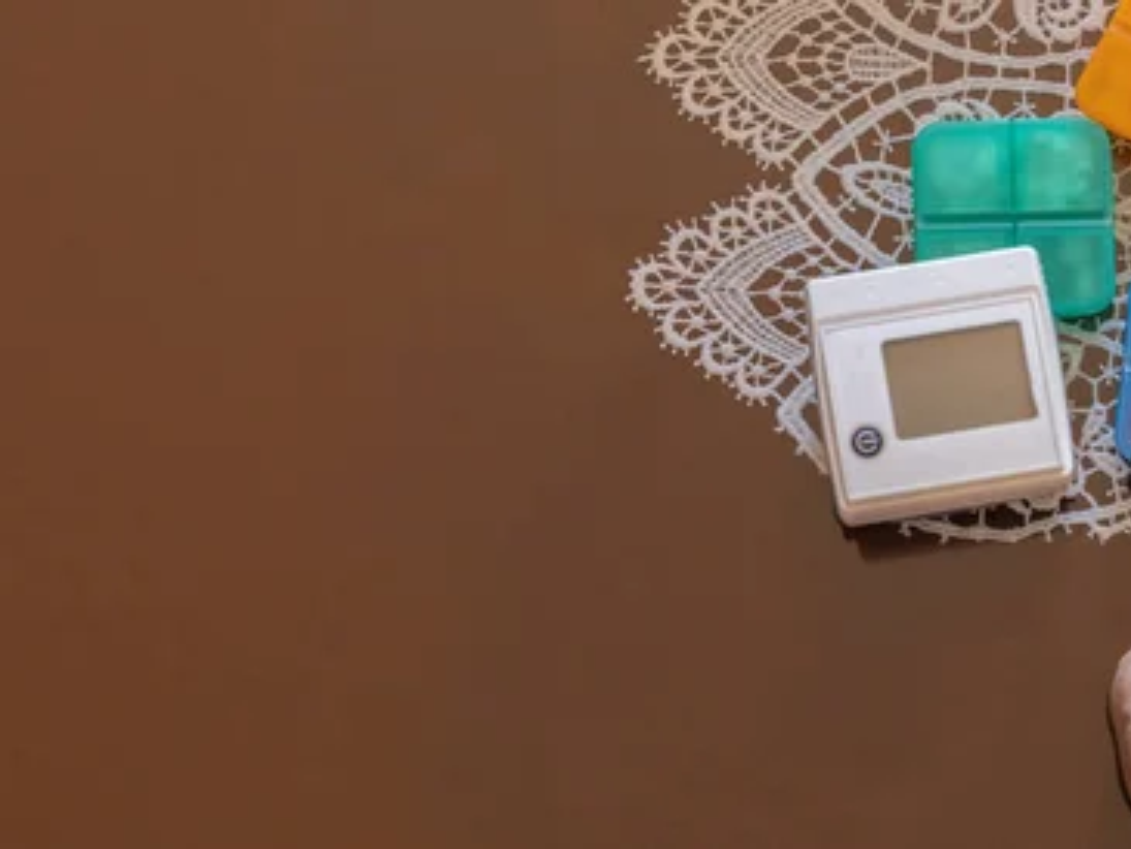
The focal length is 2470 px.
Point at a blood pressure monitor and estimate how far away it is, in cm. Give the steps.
Pixel: (940, 385)
Opposite edges: (928, 264), (952, 509)
Size in the image = √((952 - 928)² + (509 - 264)²) = 246 px
Actual size ≈ 7.1 cm
Distance = focal length × actual size / size in the image = 2470 × 7.1 / 246 = 71.3 cm
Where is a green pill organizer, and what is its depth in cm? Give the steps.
Pixel: (1020, 199)
Opposite edges: (915, 144), (1113, 252)
Size in the image = √((1113 - 915)² + (252 - 144)²) = 226 px
Actual size ≈ 6.7 cm
Distance = focal length × actual size / size in the image = 2470 × 6.7 / 226 = 73.2 cm
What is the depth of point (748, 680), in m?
0.717
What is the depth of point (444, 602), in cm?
71.8
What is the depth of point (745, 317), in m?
0.739
